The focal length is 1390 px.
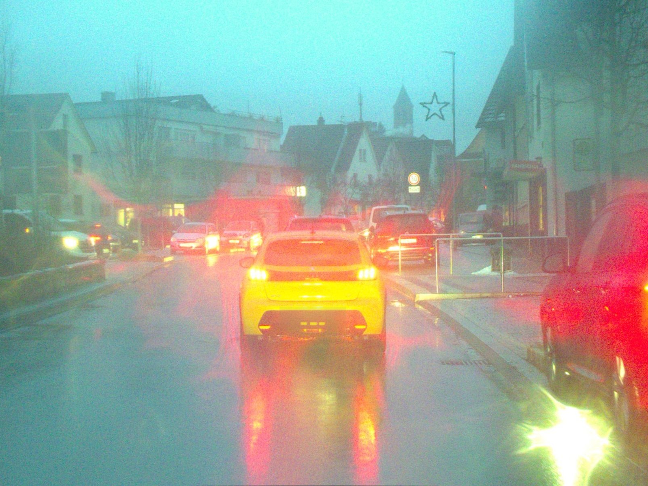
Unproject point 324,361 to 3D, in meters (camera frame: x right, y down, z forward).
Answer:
(0.00, 1.30, 15.33)

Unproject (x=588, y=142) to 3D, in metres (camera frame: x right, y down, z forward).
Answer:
(6.34, -2.40, 33.35)

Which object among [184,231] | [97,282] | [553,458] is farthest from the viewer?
[184,231]

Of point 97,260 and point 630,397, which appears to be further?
point 97,260

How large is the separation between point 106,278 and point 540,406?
2396 cm

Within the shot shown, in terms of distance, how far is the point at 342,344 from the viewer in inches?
605

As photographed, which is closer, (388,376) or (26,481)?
(26,481)

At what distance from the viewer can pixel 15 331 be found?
19.8 meters

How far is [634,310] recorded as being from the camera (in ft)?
29.4

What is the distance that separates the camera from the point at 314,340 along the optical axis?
15.4 m

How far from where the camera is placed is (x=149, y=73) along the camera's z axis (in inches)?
2150

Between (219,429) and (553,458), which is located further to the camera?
(219,429)

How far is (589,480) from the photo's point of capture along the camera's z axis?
825 cm

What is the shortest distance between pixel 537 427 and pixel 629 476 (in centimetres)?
209

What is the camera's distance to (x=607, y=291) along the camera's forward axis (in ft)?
33.6

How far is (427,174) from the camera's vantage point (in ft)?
225

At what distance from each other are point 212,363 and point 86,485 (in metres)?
7.28

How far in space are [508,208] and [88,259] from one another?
3790 centimetres

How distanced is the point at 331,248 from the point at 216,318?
1559mm

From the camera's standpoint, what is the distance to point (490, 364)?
1523 cm

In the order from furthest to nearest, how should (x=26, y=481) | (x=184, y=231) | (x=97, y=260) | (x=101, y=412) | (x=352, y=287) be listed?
(x=184, y=231)
(x=97, y=260)
(x=352, y=287)
(x=101, y=412)
(x=26, y=481)

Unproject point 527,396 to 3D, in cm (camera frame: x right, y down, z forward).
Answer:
(179, 134, 1225)

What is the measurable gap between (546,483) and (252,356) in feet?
24.6
